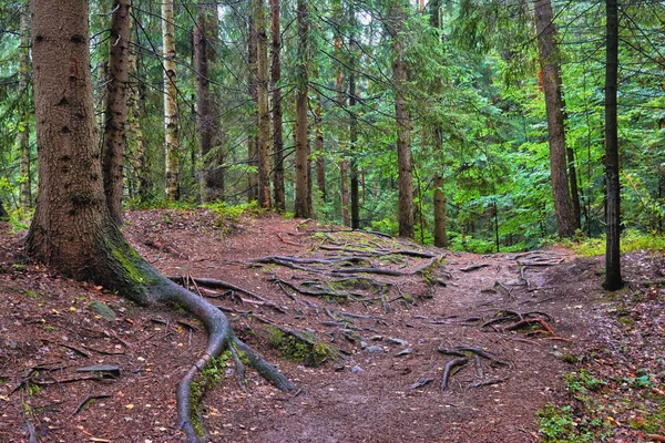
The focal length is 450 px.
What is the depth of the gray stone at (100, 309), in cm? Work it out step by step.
Endpoints: (90, 303), (115, 317)
True span ~ 30.4 cm
Span in pixels = sqrt((115 - 90)**2 + (317 - 303)**2) = 29 px
Distance from the camera = focal length * true span / span in pixels = 450 * 30.4 / 29 = 471.7 cm
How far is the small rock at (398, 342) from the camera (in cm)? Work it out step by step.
Endpoints: (387, 339), (407, 343)
True span ~ 29.3 cm
Span in pixels = sqrt((407 - 387)**2 + (343 - 339)**2) = 20 px
Distance from the camera = focal length * true span / span in pixels = 450 * 29.3 / 20 = 659.2 cm
